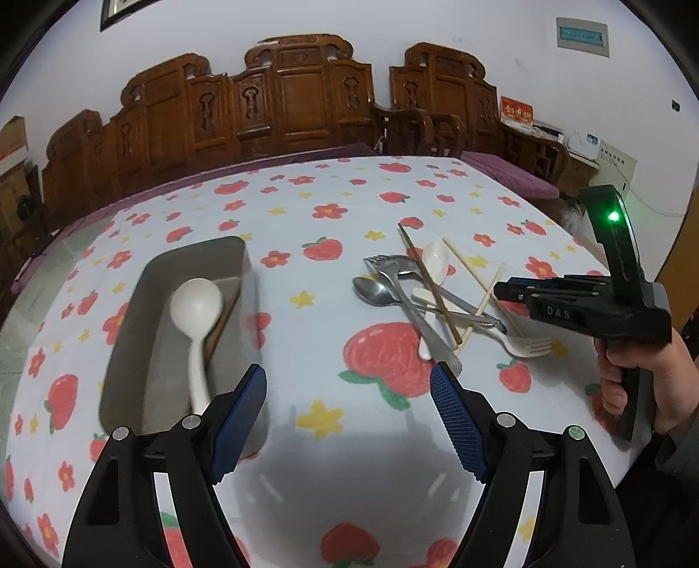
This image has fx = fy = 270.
Check whether the distance from the camera to the spot at (286, 270) is below 23 centimetres. Return a boolean. false
Depth reading at the spot at (302, 257)? No need to be exact. Say it as you would aloud. thirty-two centimetres
Tell me if the spot at (325, 202) is nearer to the camera than 26 centimetres. Return a boolean. false
Find the distance between the spot at (381, 244) and the camera. No need to be exact. Say it as you would aloud. thirty-four centimetres
How far is the spot at (391, 334) from where the picture was taken? No need to be exact. Say it as you would aloud. twenty-four centimetres
In this picture, how far from the camera is the spot at (220, 361)? No need to be exact. Say it as you would aloud. twenty-one centimetres
